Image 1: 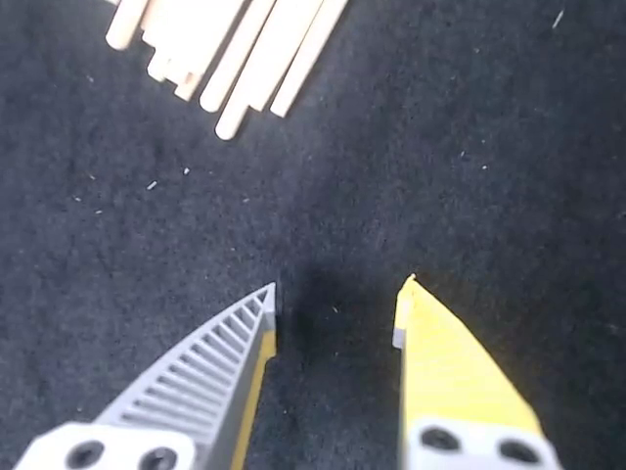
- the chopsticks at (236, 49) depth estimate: 5 in
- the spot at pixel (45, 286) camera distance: 6 in
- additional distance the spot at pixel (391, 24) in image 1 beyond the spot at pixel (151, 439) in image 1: 2 in
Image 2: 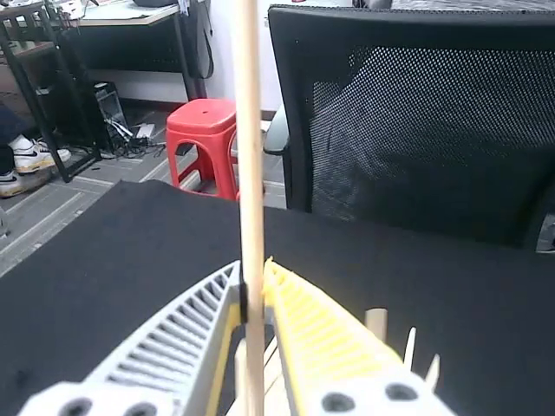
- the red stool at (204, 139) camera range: 53 in
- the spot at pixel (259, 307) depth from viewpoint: 5 in
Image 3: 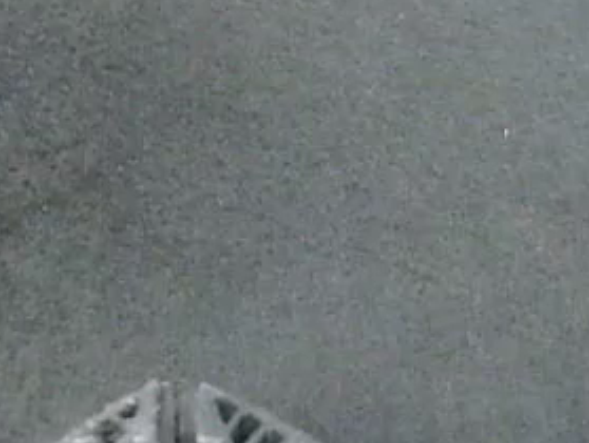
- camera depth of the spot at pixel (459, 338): 8 in
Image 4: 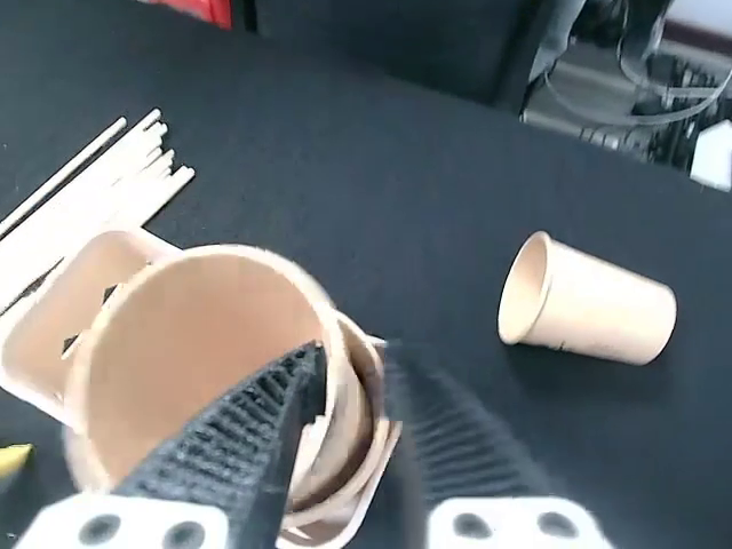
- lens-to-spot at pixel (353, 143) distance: 17 in
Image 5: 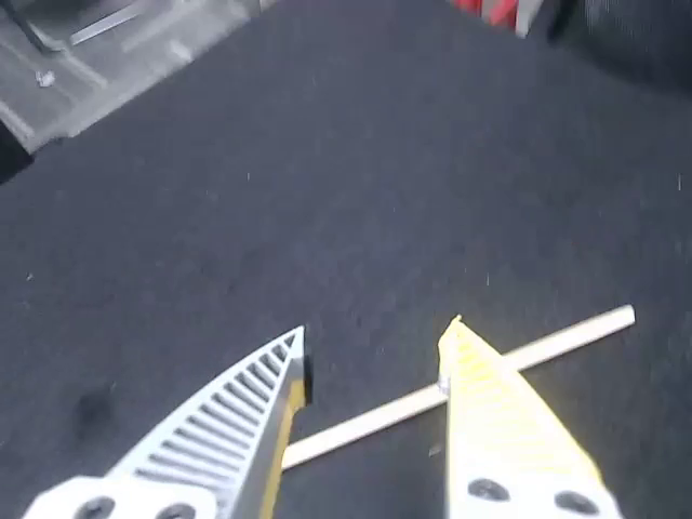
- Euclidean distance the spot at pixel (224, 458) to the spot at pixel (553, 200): 7 in
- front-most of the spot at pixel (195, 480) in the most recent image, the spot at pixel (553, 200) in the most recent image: the spot at pixel (195, 480) in the most recent image
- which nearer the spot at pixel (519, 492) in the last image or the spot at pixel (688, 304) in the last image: the spot at pixel (519, 492) in the last image
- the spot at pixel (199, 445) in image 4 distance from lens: 4 in
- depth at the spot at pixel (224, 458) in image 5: 3 in
